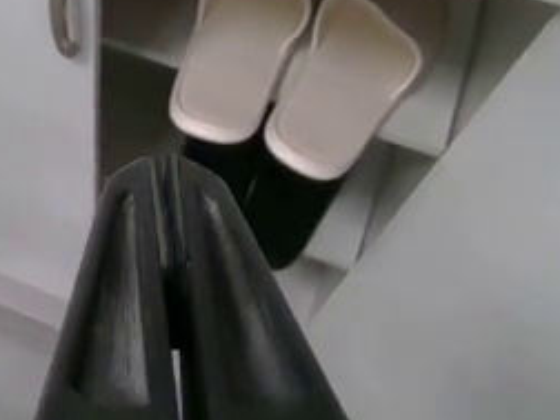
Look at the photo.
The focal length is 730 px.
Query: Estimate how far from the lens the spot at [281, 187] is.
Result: 85.7 cm
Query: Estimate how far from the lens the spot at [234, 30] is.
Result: 64.0 cm
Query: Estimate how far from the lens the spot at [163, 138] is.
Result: 86.1 cm
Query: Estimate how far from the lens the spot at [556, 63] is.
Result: 44.3 cm
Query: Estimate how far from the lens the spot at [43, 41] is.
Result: 54.0 cm
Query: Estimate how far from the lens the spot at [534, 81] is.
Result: 46.1 cm
